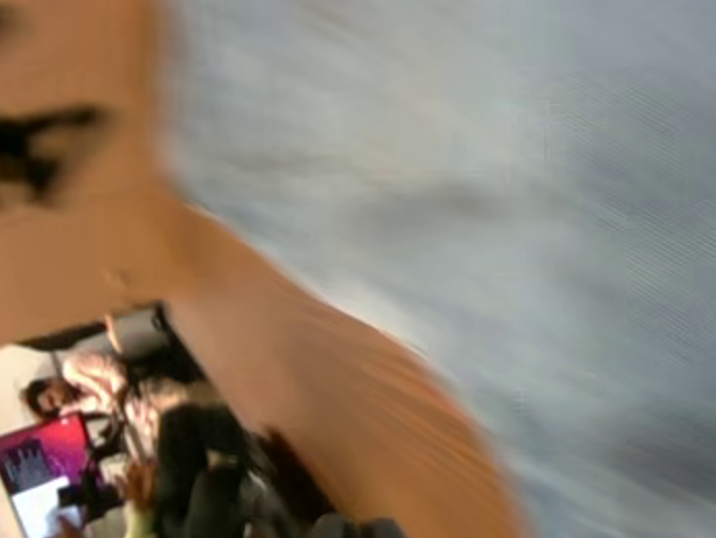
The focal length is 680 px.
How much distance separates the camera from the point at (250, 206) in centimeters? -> 32
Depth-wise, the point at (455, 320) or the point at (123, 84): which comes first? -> point at (455, 320)
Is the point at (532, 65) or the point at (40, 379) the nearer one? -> point at (532, 65)
